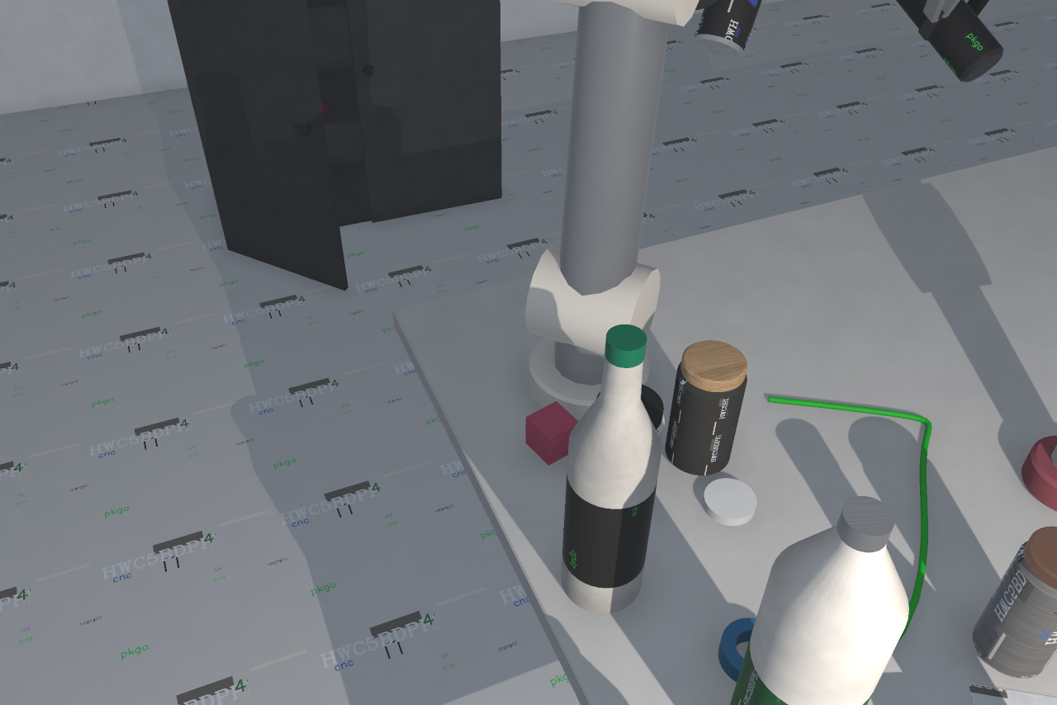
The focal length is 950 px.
Tell me whether the spot at [879, 115] is closer to the camera than the bottle located at [611, 484]. (yes/no)

no

Work out how far the spot at [770, 457] is from the camera's viewpoint.

3.3 ft

Is the spot at [781, 197] less than 6.4 ft from the camera? (yes/no)

no

Now find how far the cube located at [550, 432] is from the bottle located at [611, 484].

0.8 ft

What depth would a depth sensor at the camera report for the cube located at [550, 432]?

3.2 ft

Tell me by how much the spot at [262, 490] is farther from the camera than the spot at [929, 430].

2.5 ft

Find the real distance, not the image one, between the spot at [414, 242] and the spot at [929, 430].

5.3 ft

What's the camera depth reading for the spot at [435, 19]?

7.2 ft

